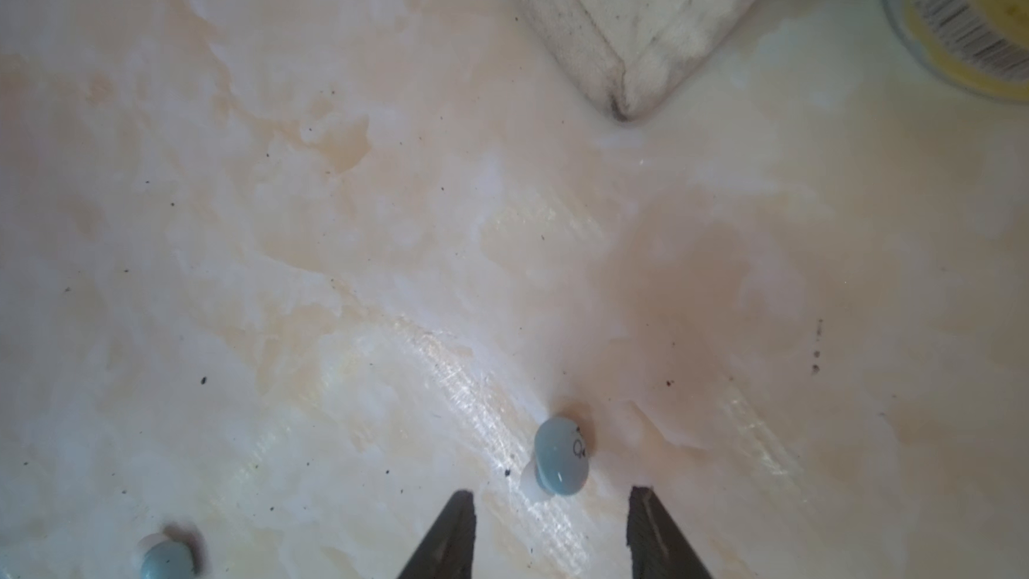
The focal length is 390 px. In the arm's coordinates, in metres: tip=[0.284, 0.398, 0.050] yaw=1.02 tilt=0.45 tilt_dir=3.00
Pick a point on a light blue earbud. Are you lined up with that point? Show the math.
Light blue earbud: pixel (558, 445)
Spot straight below the gripper: (562, 472)
Offset right in the image ≈ -0.001 m
Offset up in the image ≈ 0.006 m
Image right, in the arm's axes = (cos(yaw), sin(yaw)) = (cos(1.02), sin(1.02)) = (0.523, 0.852)
Image up, in the arm's axes = (-sin(yaw), cos(yaw)) = (-0.852, 0.523)
Move = offset right × image right + offset up × image up = -0.001 × (0.523, 0.852) + 0.006 × (-0.852, 0.523) = (-0.006, 0.002) m
Goal = tip + move = (0.284, 0.398) + (-0.006, 0.002) = (0.278, 0.400) m
Distance to move = √((-0.006)² + 0.002²) = 0.006 m
Lined up (within 0.02 m)? 0.006 < 0.02, so yes
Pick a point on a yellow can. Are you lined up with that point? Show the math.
Yellow can: pixel (999, 17)
Spot straight below the gripper: (562, 472)
Offset right in the image ≈ 0.091 m
Offset up in the image ≈ 0.104 m
Image right, in the arm's axes = (cos(yaw), sin(yaw)) = (cos(1.02), sin(1.02)) = (0.523, 0.852)
Image up, in the arm's axes = (-sin(yaw), cos(yaw)) = (-0.852, 0.523)
Move = offset right × image right + offset up × image up = 0.091 × (0.523, 0.852) + 0.104 × (-0.852, 0.523) = (-0.041, 0.132) m
Goal = tip + move = (0.284, 0.398) + (-0.041, 0.132) = (0.243, 0.530) m
Distance to move = √((-0.041)² + 0.132²) = 0.138 m
Lined up (within 0.02 m)? 0.138 ≥ 0.02, so no
